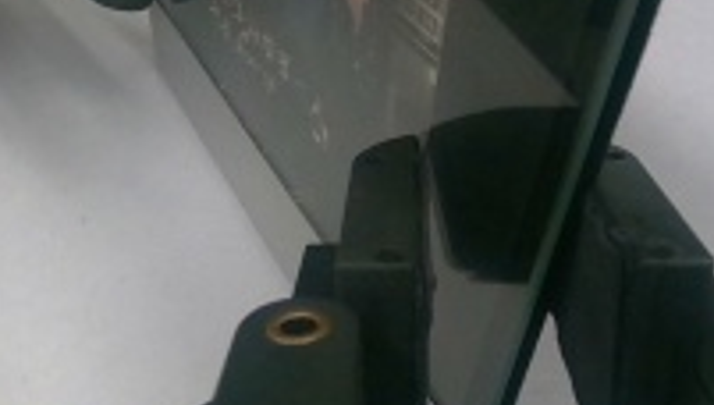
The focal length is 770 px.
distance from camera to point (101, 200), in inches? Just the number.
8.1
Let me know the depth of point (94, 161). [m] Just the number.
0.215
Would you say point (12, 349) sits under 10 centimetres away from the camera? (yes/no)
no
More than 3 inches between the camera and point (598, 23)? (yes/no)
no
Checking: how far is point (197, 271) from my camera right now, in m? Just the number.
0.188
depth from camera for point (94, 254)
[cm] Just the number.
19.6
